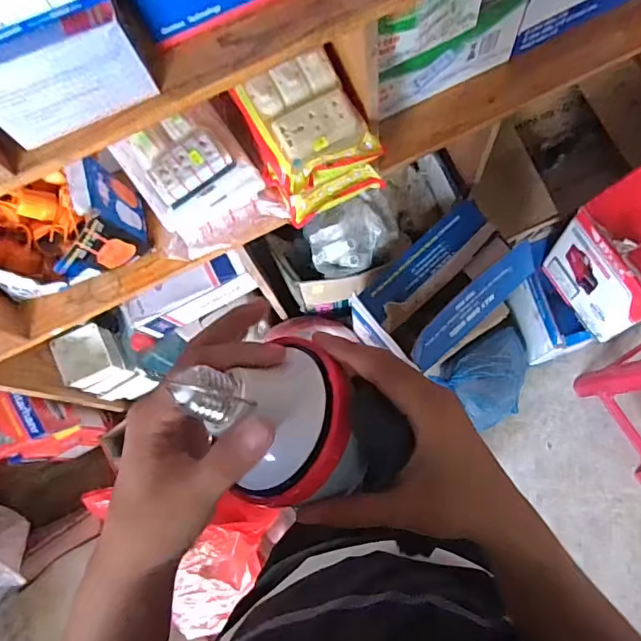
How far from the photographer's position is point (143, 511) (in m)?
0.252

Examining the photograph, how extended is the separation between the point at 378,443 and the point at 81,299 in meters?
0.691

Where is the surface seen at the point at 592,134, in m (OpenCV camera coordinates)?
(0.583, -0.386, 1.087)

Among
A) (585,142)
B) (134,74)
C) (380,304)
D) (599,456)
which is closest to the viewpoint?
(134,74)

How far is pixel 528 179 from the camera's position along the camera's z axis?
1.032 m

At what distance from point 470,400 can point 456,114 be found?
2.105ft

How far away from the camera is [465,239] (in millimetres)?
963

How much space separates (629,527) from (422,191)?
1.011m

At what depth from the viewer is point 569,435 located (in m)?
1.275

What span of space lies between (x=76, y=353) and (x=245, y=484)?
0.997 metres

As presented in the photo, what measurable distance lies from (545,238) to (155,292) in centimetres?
80.4

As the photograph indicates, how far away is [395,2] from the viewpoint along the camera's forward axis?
576 mm

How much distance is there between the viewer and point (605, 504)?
121.3cm

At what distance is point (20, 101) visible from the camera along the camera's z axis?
0.505m

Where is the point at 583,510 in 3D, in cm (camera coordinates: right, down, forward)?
(70.3, 50.9, 121.6)

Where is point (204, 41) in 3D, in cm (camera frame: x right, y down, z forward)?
(-11.1, -27.0, 56.2)

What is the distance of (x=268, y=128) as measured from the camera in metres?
0.693

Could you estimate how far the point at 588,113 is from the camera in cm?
109.3

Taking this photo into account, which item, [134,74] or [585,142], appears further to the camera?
[585,142]

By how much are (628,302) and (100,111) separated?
0.844 meters

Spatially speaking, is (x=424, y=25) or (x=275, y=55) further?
(x=424, y=25)

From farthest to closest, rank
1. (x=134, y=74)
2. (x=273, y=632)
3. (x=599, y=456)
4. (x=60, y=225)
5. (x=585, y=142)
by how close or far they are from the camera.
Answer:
(x=599, y=456) → (x=585, y=142) → (x=60, y=225) → (x=134, y=74) → (x=273, y=632)

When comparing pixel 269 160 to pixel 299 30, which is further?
pixel 269 160
